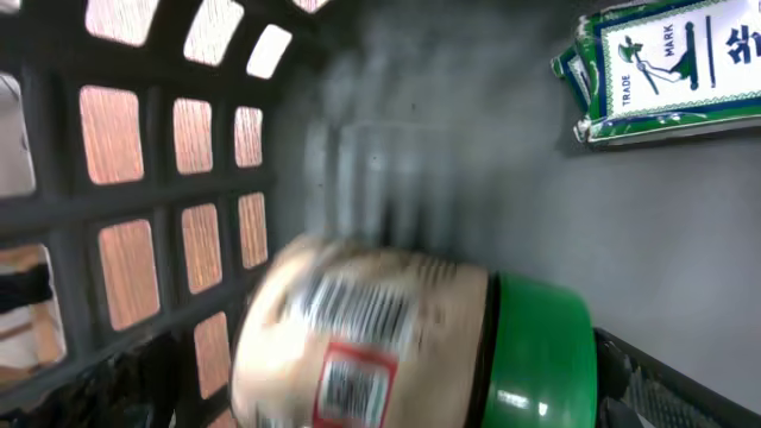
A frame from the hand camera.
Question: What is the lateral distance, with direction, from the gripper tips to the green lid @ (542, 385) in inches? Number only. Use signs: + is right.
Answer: +1.3

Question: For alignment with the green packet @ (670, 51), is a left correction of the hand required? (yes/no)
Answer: no

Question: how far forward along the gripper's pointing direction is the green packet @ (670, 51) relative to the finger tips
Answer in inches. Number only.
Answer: 1.0

